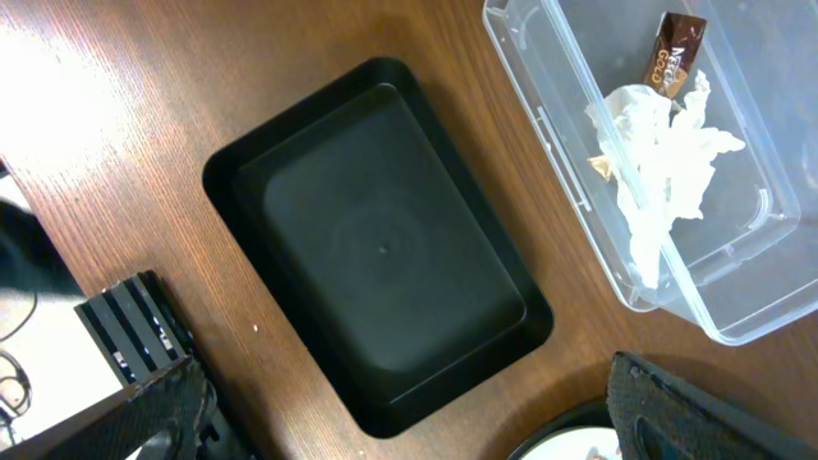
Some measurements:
To get the brown wrapper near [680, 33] more centred, should the arm rotate the camera a bit right?
[a] no
[b] yes
Answer: [b] yes
Suppose the picture is rotated 360 degrees. Which side of the gripper would the brown wrapper then be on, right or left?
[a] left
[b] right
Answer: [b] right
